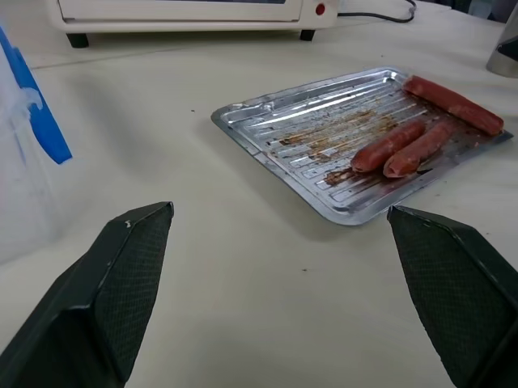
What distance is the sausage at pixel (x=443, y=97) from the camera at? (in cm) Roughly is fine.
Around 29cm.
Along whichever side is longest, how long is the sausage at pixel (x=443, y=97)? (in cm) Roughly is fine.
It comes to about 10cm.
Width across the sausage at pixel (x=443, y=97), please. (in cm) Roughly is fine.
roughly 2cm
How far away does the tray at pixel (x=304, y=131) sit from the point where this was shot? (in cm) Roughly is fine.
Roughly 24cm.
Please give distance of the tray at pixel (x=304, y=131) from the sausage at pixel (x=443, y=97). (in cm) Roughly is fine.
approx 15cm
